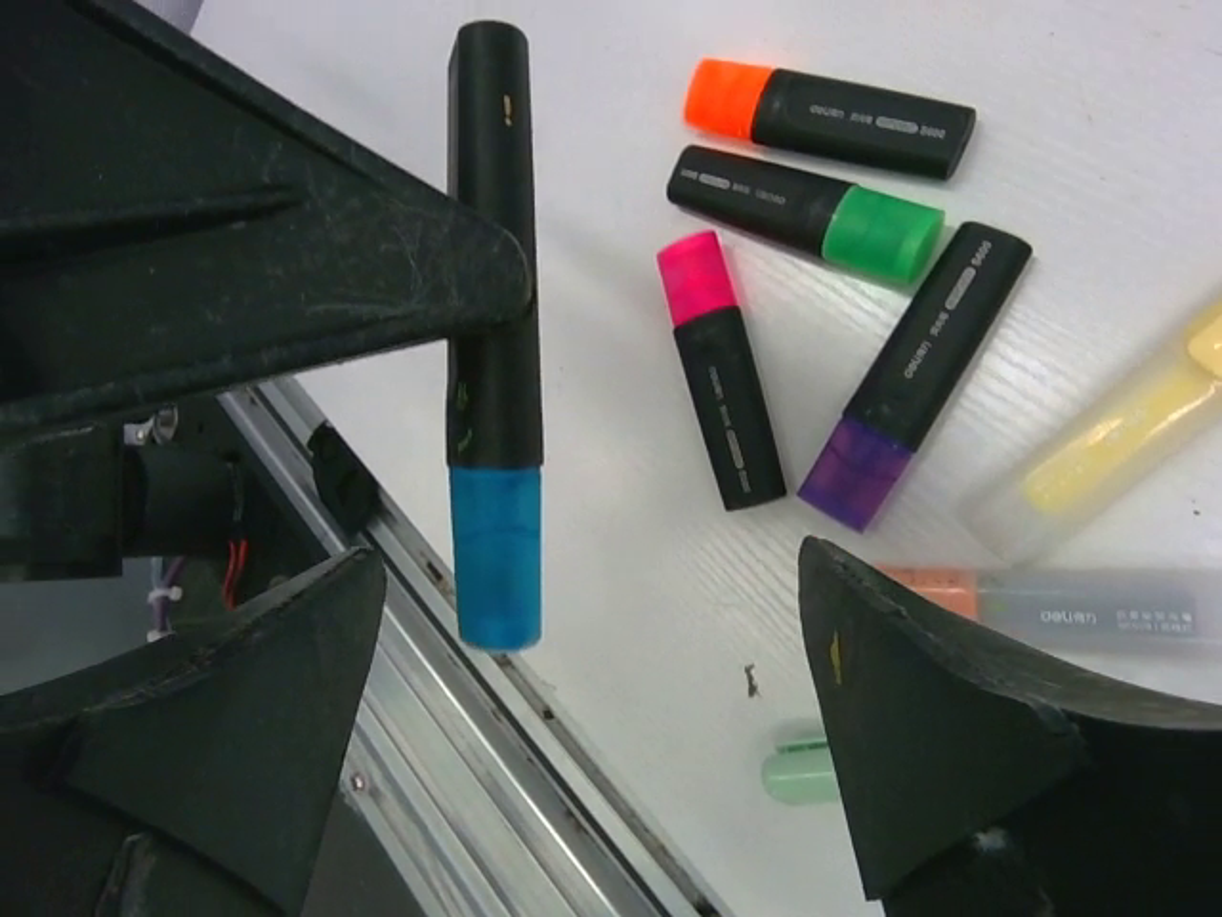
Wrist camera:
Operator: narrower than 4 centimeters, the pink cap? Write 1 for yes and 0 for no.
Robot: 1
Operator: Tell me the distance from the viewpoint to the pink cap. Answer in a sentence.
Robot: It's about 28.2 centimeters away.
Operator: Distance of the yellow pastel pen from the lens? Tell me briefly.
Robot: 20.4 centimeters from the camera.
